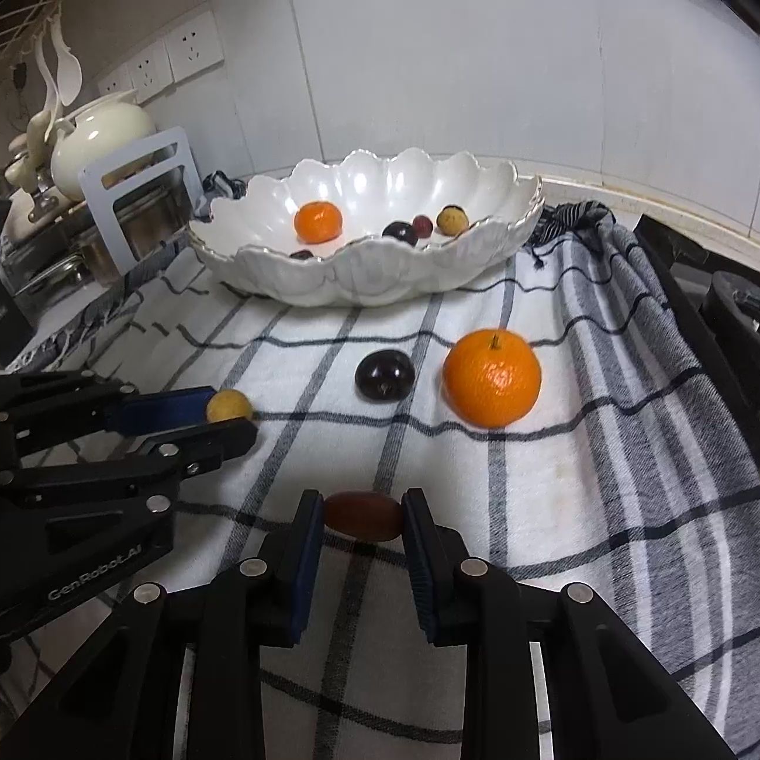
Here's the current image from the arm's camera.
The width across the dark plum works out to 2.9 centimeters.
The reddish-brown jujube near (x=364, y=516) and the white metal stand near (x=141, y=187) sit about 46.3 centimeters from each other.
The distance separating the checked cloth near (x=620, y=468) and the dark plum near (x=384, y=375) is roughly 11.4 centimeters.
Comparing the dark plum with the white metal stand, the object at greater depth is the white metal stand.
